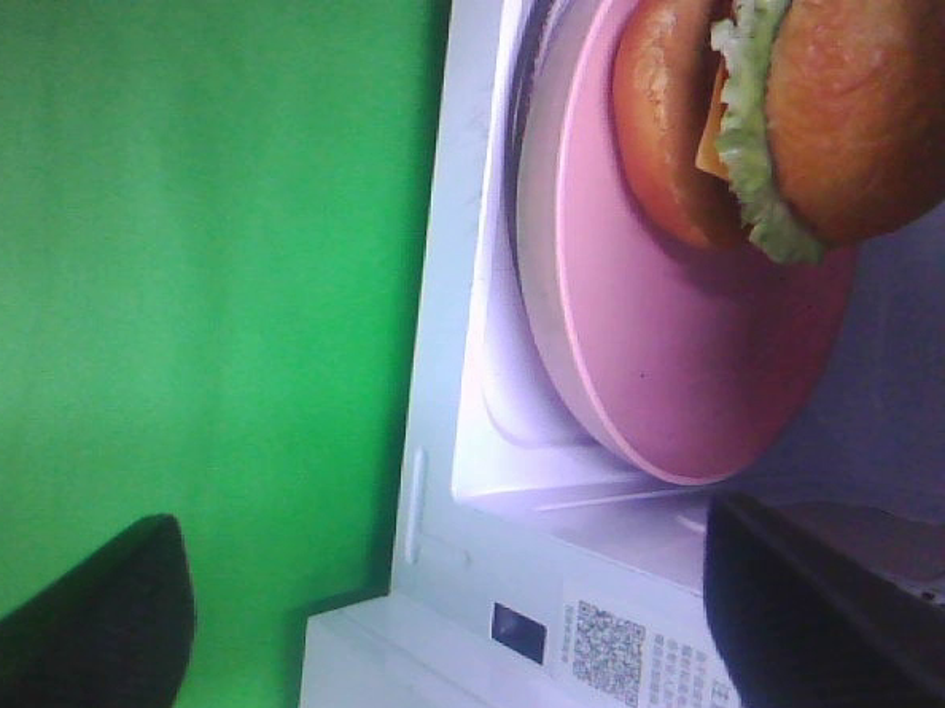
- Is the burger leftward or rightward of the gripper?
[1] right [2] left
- 1
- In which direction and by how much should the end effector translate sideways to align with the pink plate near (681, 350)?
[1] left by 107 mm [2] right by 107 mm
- 2
